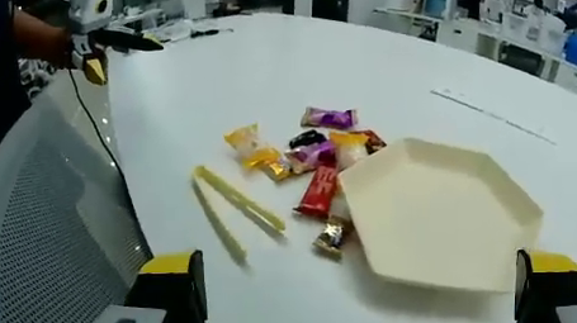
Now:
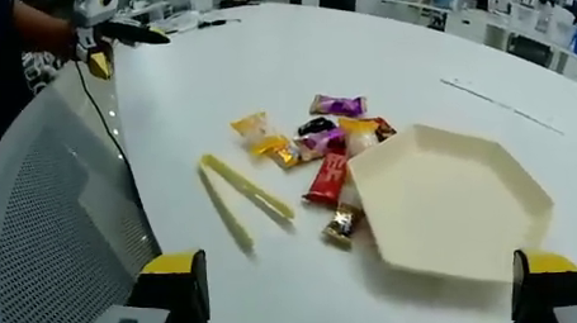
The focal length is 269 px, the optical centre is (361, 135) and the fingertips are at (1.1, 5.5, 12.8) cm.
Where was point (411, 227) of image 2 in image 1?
[401, 238]
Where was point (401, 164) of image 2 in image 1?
[391, 176]
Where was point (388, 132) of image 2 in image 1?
[378, 145]
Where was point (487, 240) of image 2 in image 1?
[476, 250]
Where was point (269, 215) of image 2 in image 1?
[261, 227]
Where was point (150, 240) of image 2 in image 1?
[144, 250]
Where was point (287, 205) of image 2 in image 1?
[278, 217]
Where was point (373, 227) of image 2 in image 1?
[363, 239]
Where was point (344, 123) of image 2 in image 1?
[334, 136]
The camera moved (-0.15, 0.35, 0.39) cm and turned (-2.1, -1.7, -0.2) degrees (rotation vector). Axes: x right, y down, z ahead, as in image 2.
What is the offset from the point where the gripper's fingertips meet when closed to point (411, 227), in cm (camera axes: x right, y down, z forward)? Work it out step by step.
Same point in image 1: (401, 238)
Lens distortion: small
Without the rotation = (401, 238) rotated by (2.1, 1.7, 0.2) degrees = (408, 227)
Shift in x = 408 − 411 = -3 px, too small to triangulate
Depth ≈ 23.2 cm
Right of the camera ≈ 4.6 cm
Down from the camera ≈ 8.4 cm
From the fingertips = (right, down, depth) − fingertips = (4.6, 8.4, 23.2) − (1.1, 5.5, 12.8) = (3.5, 2.9, 10.4) cm
Would the fingertips close on that exact spot? no
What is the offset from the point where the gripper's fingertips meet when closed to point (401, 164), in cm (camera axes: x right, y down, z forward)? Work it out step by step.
Same point in image 1: (391, 176)
Lens distortion: small
Without the rotation = (391, 176) rotated by (2.1, 1.7, 0.2) degrees = (399, 166)
Shift in x = 399 − 401 = -2 px, too small to triangulate
Depth ≈ 30.4 cm
Right of the camera = (x − centre x) × depth ÷ focal length = (401 − 361) × 30.4 ÷ 269 = 4.5 cm
Down from the camera = (y − centre y) × depth ÷ focal length = (164 − 135) × 30.4 ÷ 269 = 3.3 cm
From the fingertips = (right, down, depth) − fingertips = (4.5, 3.3, 30.4) − (1.1, 5.5, 12.8) = (3.4, -2.2, 17.6) cm
Would the fingertips close on that exact spot? no
